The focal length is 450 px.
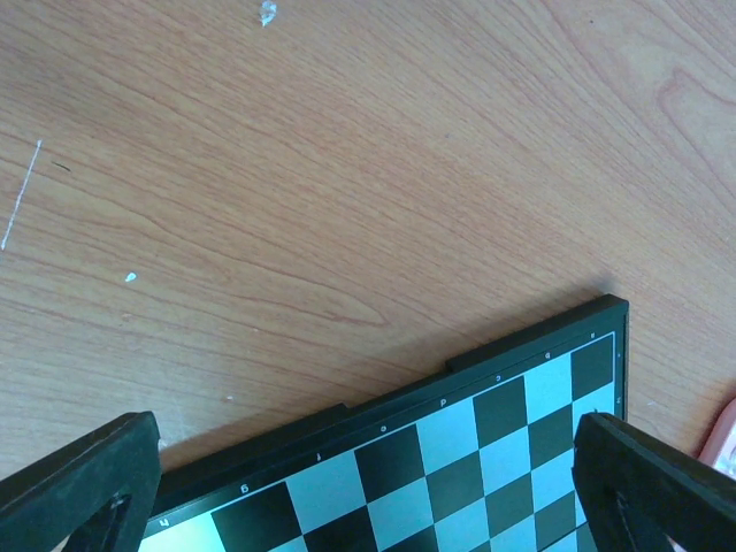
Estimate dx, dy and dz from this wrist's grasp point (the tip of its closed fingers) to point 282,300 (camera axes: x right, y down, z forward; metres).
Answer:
(-0.034, -0.025, 0.092)

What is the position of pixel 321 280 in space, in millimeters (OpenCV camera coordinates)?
(-18, 1, 191)

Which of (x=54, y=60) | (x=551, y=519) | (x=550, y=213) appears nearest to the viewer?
(x=54, y=60)

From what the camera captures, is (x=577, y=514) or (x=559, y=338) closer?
(x=559, y=338)

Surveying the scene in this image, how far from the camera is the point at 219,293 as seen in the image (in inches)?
6.95

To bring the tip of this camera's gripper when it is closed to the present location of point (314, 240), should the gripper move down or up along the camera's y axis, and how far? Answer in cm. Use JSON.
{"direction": "up", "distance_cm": 5.0}

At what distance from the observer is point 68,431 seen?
16.7 centimetres

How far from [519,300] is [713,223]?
0.508 ft

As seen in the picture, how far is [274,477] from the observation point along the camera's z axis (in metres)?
0.19

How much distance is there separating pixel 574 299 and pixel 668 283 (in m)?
0.08

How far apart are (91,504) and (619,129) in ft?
0.88

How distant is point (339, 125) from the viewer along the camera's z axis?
179 millimetres

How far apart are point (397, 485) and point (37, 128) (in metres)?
0.20

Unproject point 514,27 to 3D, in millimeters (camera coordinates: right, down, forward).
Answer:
(67, -111, 197)

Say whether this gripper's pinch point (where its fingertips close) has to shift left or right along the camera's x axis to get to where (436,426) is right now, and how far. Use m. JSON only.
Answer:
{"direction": "right", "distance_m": 0.034}

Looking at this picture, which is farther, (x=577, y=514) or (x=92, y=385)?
(x=577, y=514)

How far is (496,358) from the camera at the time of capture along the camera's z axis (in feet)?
0.72

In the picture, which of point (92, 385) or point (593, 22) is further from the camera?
point (593, 22)

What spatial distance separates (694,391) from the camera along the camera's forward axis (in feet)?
1.05

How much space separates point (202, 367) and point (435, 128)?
0.459ft

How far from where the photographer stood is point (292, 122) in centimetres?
17.2

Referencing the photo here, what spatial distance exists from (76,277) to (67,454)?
104 mm

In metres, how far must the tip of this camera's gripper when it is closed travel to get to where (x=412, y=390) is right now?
0.12

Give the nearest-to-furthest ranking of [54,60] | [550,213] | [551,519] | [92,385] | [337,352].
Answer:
[54,60], [92,385], [337,352], [550,213], [551,519]

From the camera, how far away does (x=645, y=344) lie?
28.6 centimetres

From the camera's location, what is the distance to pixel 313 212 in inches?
7.20

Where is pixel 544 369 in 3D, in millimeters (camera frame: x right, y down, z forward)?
(94, 47, 232)
